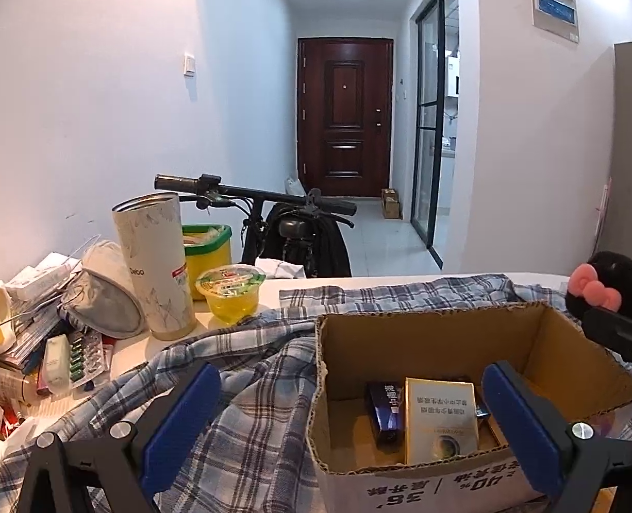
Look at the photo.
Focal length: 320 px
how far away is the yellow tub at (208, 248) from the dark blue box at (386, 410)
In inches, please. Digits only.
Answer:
12.2
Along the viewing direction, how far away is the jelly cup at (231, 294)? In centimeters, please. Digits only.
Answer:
35.2
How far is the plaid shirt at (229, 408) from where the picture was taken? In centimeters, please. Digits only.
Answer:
23.5
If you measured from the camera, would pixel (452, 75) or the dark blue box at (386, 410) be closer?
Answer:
dark blue box at (386, 410)
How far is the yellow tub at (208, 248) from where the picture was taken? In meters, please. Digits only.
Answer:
0.417
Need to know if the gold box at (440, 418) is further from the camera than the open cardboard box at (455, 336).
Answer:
No
